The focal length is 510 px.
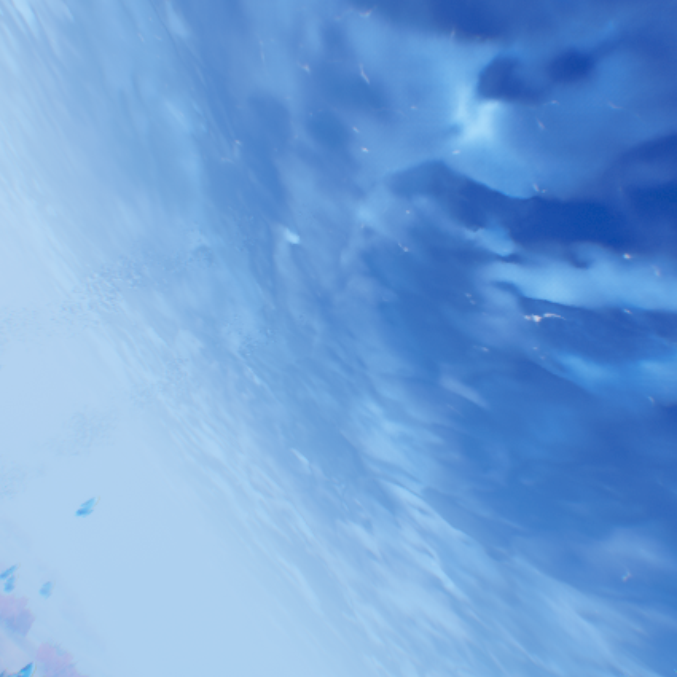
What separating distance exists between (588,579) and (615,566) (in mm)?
1306

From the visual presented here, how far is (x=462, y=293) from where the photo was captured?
10.8 meters

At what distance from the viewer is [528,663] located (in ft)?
59.7

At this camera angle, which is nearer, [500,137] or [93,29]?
[500,137]

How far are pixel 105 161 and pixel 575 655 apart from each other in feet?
83.0

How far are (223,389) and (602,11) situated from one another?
79.7 ft

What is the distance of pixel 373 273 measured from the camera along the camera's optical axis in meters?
12.7

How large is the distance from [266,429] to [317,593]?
17713 millimetres

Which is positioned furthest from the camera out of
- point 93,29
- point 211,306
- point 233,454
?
point 233,454

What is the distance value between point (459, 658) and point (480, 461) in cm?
1446

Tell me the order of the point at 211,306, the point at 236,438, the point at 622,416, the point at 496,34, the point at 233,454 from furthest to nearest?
1. the point at 233,454
2. the point at 236,438
3. the point at 211,306
4. the point at 622,416
5. the point at 496,34

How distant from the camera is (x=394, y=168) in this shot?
10.3 metres

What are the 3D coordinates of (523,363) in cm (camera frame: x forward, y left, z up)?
(1061, -395, -52)

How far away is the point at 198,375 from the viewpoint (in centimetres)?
2963

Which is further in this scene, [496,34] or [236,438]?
[236,438]

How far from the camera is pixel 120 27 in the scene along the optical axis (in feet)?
50.8

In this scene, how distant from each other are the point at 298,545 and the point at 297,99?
95.5 ft

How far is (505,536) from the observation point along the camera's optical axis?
14782 mm

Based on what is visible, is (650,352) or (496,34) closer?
(496,34)

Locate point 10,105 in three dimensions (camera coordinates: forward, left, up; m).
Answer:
(28.48, 17.69, 12.70)

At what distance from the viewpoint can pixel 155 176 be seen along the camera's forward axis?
19.4m

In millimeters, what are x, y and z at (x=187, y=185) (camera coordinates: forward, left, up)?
(17840, 5176, 5339)

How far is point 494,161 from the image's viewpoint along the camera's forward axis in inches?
336
